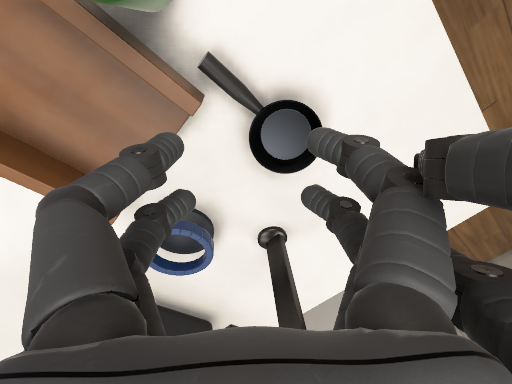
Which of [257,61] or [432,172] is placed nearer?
[432,172]

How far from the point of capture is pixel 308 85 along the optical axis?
0.30 metres

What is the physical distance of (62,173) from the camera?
1.003 ft

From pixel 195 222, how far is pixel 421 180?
376 mm

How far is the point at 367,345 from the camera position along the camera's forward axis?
0.03 meters

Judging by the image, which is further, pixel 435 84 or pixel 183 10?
pixel 435 84

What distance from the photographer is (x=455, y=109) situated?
34.3 cm

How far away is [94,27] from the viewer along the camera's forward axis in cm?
20.6

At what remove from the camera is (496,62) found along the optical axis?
1075 mm

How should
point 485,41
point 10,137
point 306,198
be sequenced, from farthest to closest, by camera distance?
point 485,41 → point 10,137 → point 306,198

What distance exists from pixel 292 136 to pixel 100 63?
0.805 feet

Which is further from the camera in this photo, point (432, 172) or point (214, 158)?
point (214, 158)

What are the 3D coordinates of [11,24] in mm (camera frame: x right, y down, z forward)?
(-245, -168, 230)

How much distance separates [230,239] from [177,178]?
16.7 centimetres

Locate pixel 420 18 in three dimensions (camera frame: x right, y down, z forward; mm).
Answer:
(195, -206, 273)

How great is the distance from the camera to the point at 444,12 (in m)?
0.94

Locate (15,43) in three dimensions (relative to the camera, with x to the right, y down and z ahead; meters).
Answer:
(-0.250, -0.154, 0.239)

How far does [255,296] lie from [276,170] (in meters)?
0.40

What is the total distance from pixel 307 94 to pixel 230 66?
0.353 ft

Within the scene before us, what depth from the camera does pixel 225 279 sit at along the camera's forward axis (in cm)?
53.8

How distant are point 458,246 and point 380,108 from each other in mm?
2227

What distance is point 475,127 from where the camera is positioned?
14.32 inches

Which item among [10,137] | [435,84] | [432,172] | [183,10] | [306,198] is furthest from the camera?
[435,84]
